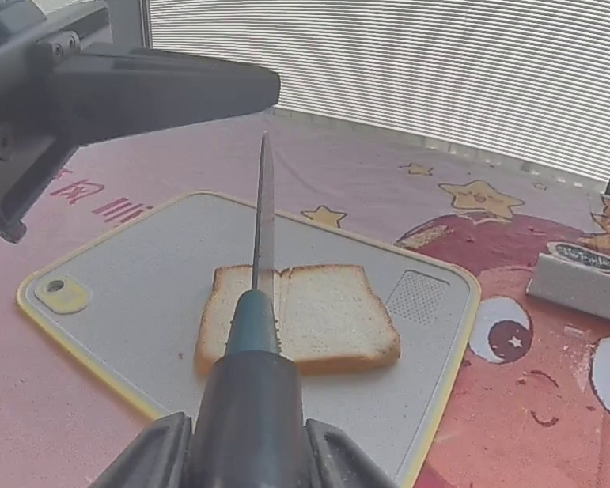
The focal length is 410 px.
<question>Would you say the spot at pixel [71, 452] is behind the spot at pixel [159, 401], depth-wise, from the camera's view?</question>
<answer>Nope</answer>
<question>how far between the spot at pixel [308, 165] and the spot at pixel [502, 354]</question>
<answer>0.282 m</answer>
<question>Checking: how far is the spot at pixel [479, 316] from the spot at pixel [159, 401]?</question>
<answer>0.191 m</answer>
<question>what is distance of the spot at pixel [566, 191] to the camera</question>
<answer>0.425 m</answer>
